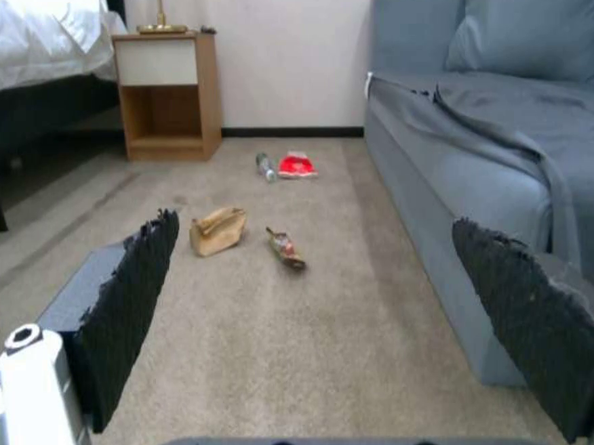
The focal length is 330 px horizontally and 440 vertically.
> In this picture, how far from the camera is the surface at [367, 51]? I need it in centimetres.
180.4 cm
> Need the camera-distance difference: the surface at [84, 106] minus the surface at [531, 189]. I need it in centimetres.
93.3 cm
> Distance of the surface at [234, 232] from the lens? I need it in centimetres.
96.2 cm
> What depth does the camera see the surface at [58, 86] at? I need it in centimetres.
121.6 cm
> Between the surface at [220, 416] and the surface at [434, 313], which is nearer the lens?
the surface at [220, 416]
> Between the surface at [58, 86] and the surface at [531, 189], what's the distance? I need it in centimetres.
149.0 cm
